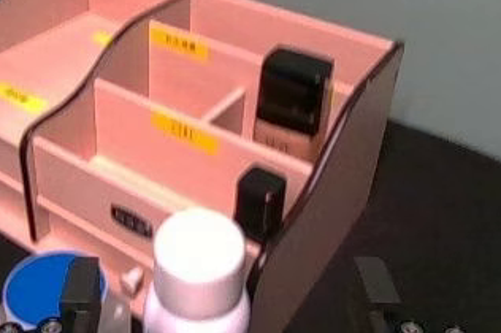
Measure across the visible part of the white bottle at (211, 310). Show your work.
Physical size ≈ 4.1 cm
Edges: (145, 310), (249, 310)
Apparent size = 249 − 145 = 104 px
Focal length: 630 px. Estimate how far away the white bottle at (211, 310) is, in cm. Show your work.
Distance = focal length × physical size / apparent size = 630 × 4.1 / 104 = 24.8 cm
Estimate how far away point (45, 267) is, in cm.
33.7
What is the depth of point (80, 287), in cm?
15.0
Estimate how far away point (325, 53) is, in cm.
43.2
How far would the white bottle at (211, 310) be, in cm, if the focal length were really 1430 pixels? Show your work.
Distance = focal length × physical size / apparent size = 1430 × 4.1 / 104 = 56.4 cm
